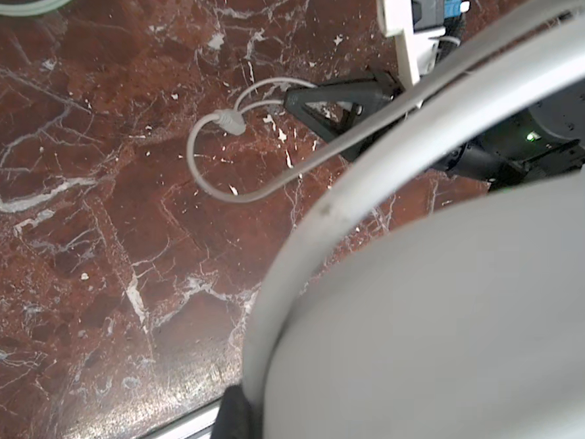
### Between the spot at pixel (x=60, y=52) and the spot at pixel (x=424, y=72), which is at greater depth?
the spot at pixel (x=60, y=52)

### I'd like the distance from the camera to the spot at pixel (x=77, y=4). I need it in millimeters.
416 millimetres

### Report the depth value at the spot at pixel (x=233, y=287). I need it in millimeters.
474 millimetres

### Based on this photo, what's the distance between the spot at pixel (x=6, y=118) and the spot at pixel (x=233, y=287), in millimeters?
269 millimetres

